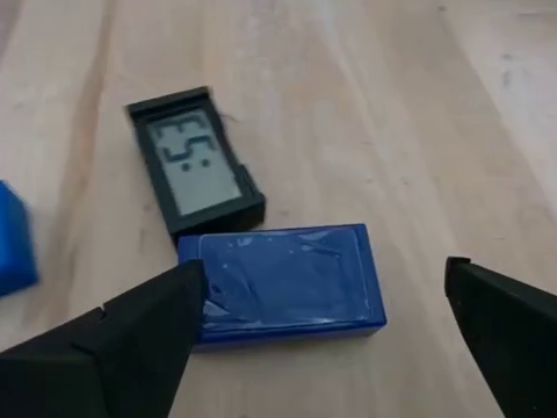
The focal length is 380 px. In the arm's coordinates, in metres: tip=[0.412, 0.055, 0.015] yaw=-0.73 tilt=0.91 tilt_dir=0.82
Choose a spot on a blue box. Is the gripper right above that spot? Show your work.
Blue box: at (284, 282)
Spot straight below the gripper: (322, 282)
Offset right in the image ≈ -0.011 m
Offset up in the image ≈ -0.001 m
Image right, in the arm's axes = (cos(yaw), sin(yaw)) = (cos(-0.73), sin(-0.73)) = (0.745, -0.667)
Image up, in the arm's axes = (-sin(yaw), cos(yaw)) = (0.667, 0.745)
Move = offset right * image right + offset up * image up = -0.011 * (0.745, -0.667) + (-0.001) * (0.667, 0.745) = (-0.009, 0.007) m
Target = tip + move = (0.412, 0.055) + (-0.009, 0.007) = (0.403, 0.062) m
Distance to move = sqrt((-0.009)^2 + 0.007^2) = 0.011 m
Lined up (within 0.02 m)? 0.011 < 0.02, so yes
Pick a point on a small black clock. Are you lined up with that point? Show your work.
Small black clock: at (195, 159)
Spot straight below the gripper: (322, 282)
Offset right in the image ≈ -0.044 m
Offset up in the image ≈ 0.045 m
Image right, in the arm's axes = (cos(yaw), sin(yaw)) = (cos(-0.73), sin(-0.73)) = (0.745, -0.667)
Image up, in the arm's axes = (-sin(yaw), cos(yaw)) = (0.667, 0.745)
Move = offset right * image right + offset up * image up = -0.044 * (0.745, -0.667) + 0.045 * (0.667, 0.745) = (-0.003, 0.063) m
Target = tip + move = (0.412, 0.055) + (-0.003, 0.063) = (0.409, 0.118) m
Distance to move = sqrt((-0.003)^2 + 0.063^2) = 0.063 m
Lined up (within 0.02 m)? 0.063 >= 0.02, so no
